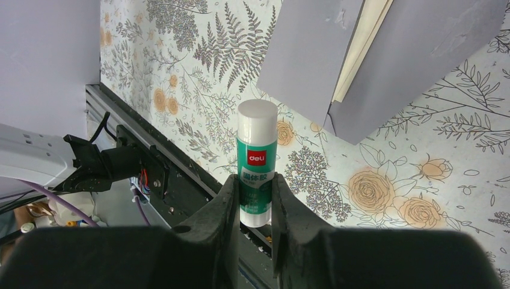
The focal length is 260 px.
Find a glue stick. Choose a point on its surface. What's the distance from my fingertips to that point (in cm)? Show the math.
Where the fingertips would meet: pixel (256, 179), depth ≈ 14.9 cm
Glue stick: pixel (257, 135), depth ≈ 11.2 cm
Forward = object depth - fingertip depth = 11.2 - 14.9 = -3.7 cm
Right of the fingertips ≈ 0.1 cm
Down from the fingertips ≈ -2.4 cm
Straight-line distance = √(forward² + right² + down²) = √((-3.7)² + 0.1² + (-2.4)²) = 4.4 cm
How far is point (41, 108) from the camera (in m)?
0.622
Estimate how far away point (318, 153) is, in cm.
26.0
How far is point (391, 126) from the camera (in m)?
0.212
